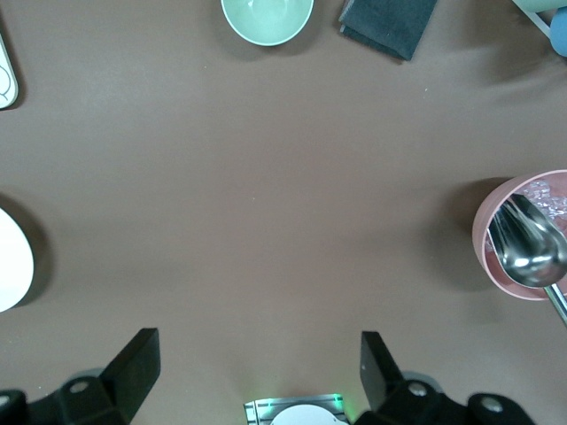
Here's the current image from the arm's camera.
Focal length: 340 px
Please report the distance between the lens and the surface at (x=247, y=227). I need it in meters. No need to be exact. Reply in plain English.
The surface at (x=247, y=227) is at a depth of 0.58 meters.
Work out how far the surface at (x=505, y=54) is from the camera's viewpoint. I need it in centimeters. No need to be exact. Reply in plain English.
The surface at (x=505, y=54) lies at roughly 50 centimeters from the camera.
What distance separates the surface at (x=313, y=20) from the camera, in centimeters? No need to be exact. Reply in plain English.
The distance between the lens and the surface at (x=313, y=20) is 49 centimeters.
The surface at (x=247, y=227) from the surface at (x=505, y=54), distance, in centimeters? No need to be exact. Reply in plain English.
The actual distance between the surface at (x=247, y=227) and the surface at (x=505, y=54) is close to 47 centimeters.
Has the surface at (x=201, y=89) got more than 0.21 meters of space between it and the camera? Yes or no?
Yes.
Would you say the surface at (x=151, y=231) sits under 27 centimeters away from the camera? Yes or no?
No.
